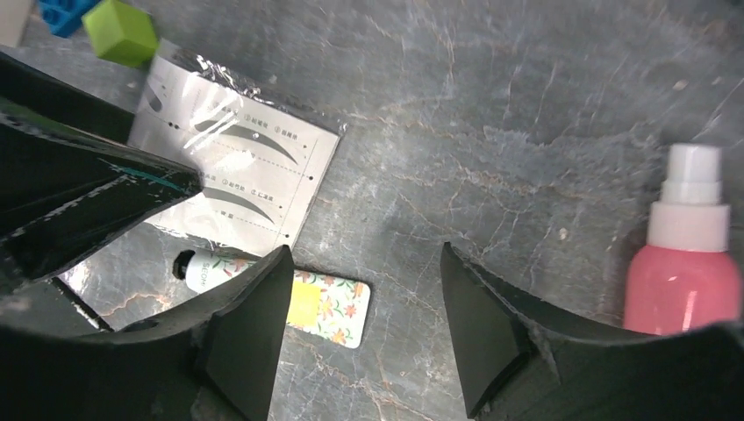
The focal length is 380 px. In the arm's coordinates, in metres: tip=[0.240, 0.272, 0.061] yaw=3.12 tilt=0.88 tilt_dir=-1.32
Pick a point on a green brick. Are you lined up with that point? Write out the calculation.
Green brick: at (117, 24)
Where the gripper would land if lowered straight down: (396, 239)
Gap right in the picture ~ -0.155 m
Gap up in the picture ~ 0.119 m
Picture right, in the arm's axes = (cos(yaw), sin(yaw)) = (cos(3.12), sin(3.12)) = (-1.000, 0.022)
Picture up, in the arm's axes = (-sin(yaw), cos(yaw)) = (-0.022, -1.000)
Move = gap right * picture right + gap up * picture up = -0.155 * (-1.000, 0.022) + 0.119 * (-0.022, -1.000) = (0.152, -0.122) m
Target = tip + move = (0.240, 0.272) + (0.152, -0.122) = (0.392, 0.150) m
Distance to move = sqrt(0.152**2 + (-0.122)**2) = 0.195 m
Lined up (within 0.02 m)? 0.195 >= 0.02, so no
